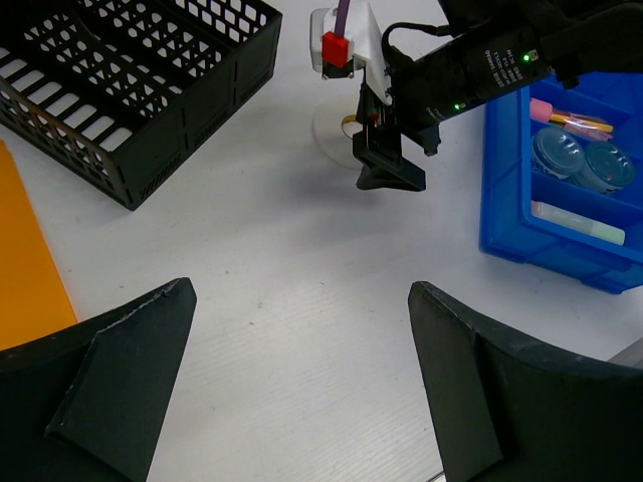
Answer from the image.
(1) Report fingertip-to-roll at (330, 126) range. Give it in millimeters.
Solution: 379 mm, roughly.
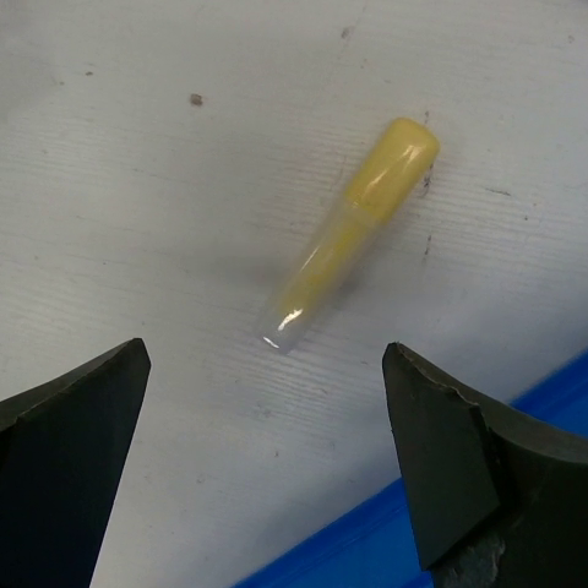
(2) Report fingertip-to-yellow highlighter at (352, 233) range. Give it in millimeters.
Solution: 81 mm, roughly.
